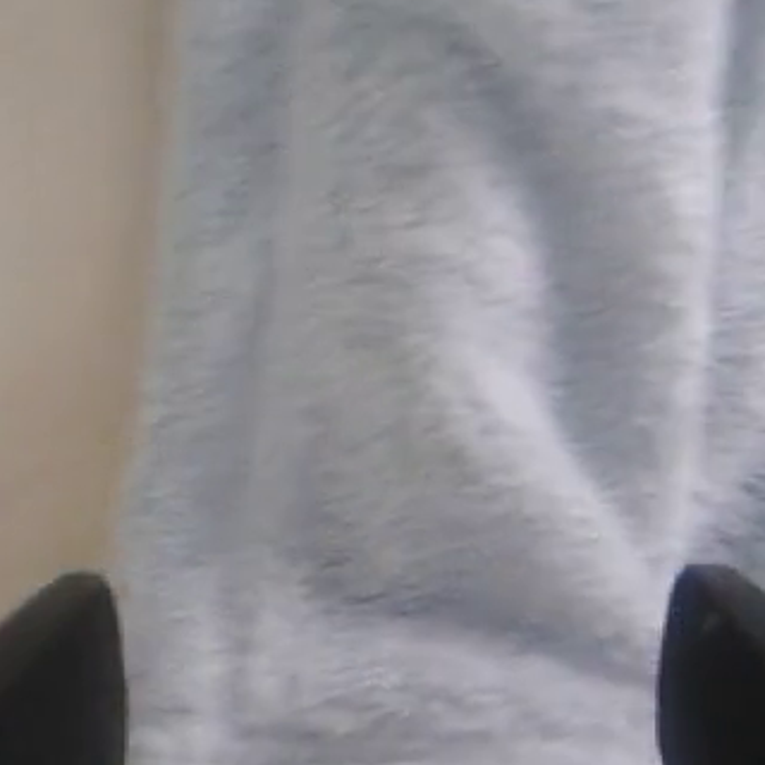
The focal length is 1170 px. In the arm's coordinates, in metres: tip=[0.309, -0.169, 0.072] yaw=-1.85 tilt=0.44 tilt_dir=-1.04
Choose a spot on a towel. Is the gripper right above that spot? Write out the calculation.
Towel: at (467, 355)
Where the gripper would land: (267, 579)
Offset right in the picture: about 0.029 m
Offset up in the picture: about 0.035 m
Picture right, in the arm's axes = (cos(yaw), sin(yaw)) = (cos(-1.85), sin(-1.85)) = (-0.276, -0.961)
Picture up, in the arm's axes = (-sin(yaw), cos(yaw)) = (0.961, -0.276)
Move = offset right * picture right + offset up * picture up = 0.029 * (-0.276, -0.961) + 0.035 * (0.961, -0.276) = (0.026, -0.038) m
New position = tip + move = (0.309, -0.169) + (0.026, -0.038) = (0.335, -0.207) m
Distance to move = sqrt(0.026^2 + (-0.038)^2) = 0.046 m
Lined up (within 0.02 m)? 0.046 >= 0.02, so no
